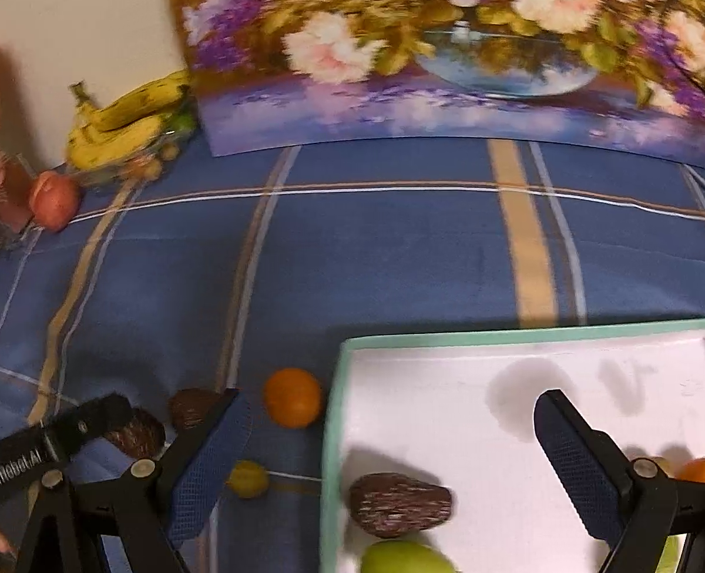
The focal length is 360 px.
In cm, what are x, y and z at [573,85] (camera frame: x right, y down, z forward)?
(19.6, -18.7, 24.6)

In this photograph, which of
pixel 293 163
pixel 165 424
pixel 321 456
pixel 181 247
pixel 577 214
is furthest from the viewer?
pixel 293 163

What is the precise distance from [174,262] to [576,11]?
0.41 metres

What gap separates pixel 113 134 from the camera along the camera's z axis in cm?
35.4

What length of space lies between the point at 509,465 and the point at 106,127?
0.54 metres

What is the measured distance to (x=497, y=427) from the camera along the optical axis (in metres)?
0.19

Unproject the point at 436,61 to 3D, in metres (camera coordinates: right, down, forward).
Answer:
(0.068, -0.196, 0.263)

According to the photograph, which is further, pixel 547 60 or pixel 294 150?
pixel 294 150

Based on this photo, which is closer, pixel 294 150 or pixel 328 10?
pixel 328 10

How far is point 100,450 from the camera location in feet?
0.72

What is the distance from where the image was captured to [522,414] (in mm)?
187

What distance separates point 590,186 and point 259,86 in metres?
0.32

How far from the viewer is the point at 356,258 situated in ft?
0.85

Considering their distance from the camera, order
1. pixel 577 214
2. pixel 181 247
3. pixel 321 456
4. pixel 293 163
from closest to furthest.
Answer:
pixel 321 456
pixel 577 214
pixel 181 247
pixel 293 163

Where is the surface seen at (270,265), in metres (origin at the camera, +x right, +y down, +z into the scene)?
(-0.063, -0.016, 0.272)

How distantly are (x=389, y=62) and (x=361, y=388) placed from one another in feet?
0.87

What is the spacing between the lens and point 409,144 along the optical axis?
31.9 cm

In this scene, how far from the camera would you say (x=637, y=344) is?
185 millimetres

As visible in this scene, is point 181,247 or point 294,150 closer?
point 181,247

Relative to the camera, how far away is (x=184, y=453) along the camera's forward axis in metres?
0.07

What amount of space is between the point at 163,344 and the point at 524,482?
271 millimetres

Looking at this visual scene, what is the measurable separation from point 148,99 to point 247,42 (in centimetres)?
13.7

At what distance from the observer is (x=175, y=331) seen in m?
0.26
